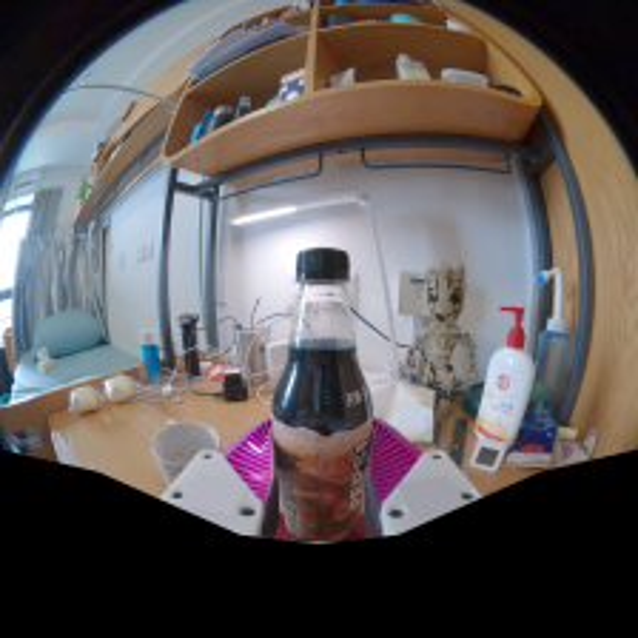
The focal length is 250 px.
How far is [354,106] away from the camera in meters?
0.29

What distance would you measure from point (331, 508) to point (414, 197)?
22.08 inches

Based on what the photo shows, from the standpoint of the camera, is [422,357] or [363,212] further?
[363,212]

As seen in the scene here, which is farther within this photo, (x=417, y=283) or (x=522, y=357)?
(x=417, y=283)

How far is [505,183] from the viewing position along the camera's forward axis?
0.38m

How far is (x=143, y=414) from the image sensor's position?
0.35m

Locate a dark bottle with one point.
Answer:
[320, 400]

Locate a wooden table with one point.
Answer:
(115,442)

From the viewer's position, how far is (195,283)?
0.79m

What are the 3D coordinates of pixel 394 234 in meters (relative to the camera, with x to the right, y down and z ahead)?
(0.162, -0.181, 0.508)

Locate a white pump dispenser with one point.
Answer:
(508, 385)

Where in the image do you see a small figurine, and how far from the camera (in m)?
(437, 320), 0.360 m

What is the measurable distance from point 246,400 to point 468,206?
0.62 metres

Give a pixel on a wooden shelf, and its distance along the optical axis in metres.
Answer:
(343, 121), 0.339 metres

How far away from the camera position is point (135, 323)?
1024 millimetres

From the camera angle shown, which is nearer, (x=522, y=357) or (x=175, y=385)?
(x=522, y=357)

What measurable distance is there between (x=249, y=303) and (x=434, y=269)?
50.3 cm

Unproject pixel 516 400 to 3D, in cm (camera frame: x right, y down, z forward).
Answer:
(25.4, 10.7, 23.0)

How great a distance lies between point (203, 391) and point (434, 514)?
52.1cm

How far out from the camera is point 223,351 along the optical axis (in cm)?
71.3

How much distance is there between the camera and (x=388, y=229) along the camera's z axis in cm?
51.1

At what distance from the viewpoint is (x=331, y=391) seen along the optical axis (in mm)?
104
